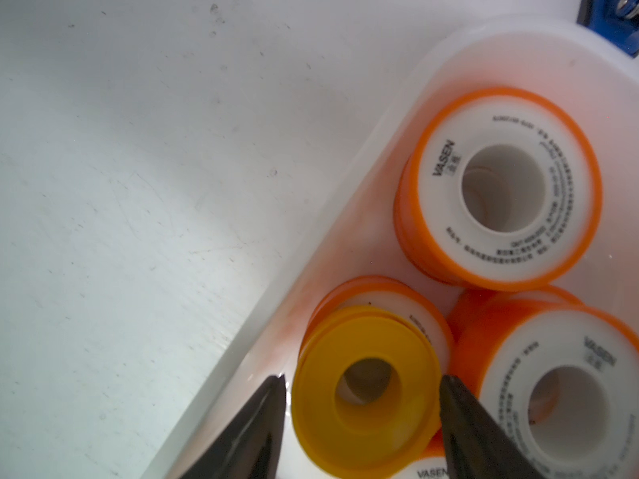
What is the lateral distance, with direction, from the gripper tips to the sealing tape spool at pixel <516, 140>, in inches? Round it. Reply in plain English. Roughly 2 inches right for the sealing tape spool at pixel <516, 140>.
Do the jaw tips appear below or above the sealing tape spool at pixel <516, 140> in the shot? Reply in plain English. In the shot, the jaw tips are below the sealing tape spool at pixel <516, 140>.
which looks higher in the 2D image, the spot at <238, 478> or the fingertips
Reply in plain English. The fingertips are higher in the 2D image.
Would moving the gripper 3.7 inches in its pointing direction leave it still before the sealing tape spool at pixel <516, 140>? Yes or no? No
